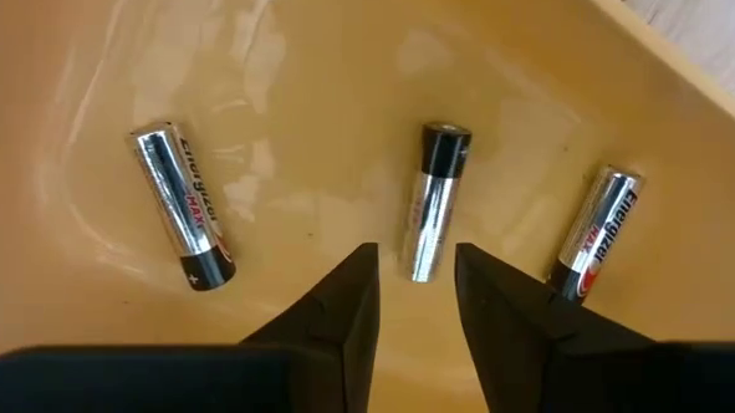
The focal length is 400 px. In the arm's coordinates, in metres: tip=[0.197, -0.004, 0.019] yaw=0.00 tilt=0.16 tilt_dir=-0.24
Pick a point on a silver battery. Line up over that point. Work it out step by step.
Silver battery: at (434, 195)
Spot straight below the gripper: (403, 221)
Gap right in the picture: about 0.009 m
Gap up in the picture: about 0.010 m
Picture right, in the arm's axes = (cos(yaw), sin(yaw)) = (cos(0.00), sin(0.00)) = (1.000, 0.000)
Picture up, in the arm's axes = (-sin(yaw), cos(yaw)) = (0.000, 1.000)
Move = gap right * picture right + gap up * picture up = 0.009 * (1.000, 0.000) + 0.010 * (0.000, 1.000) = (0.009, 0.010) m
New position = tip + move = (0.197, -0.004) + (0.009, 0.010) = (0.206, 0.006) m
Distance to move = sqrt(0.009^2 + 0.010^2) = 0.013 m
Lined up to begin with (within 0.02 m)? 0.013 < 0.02, so yes
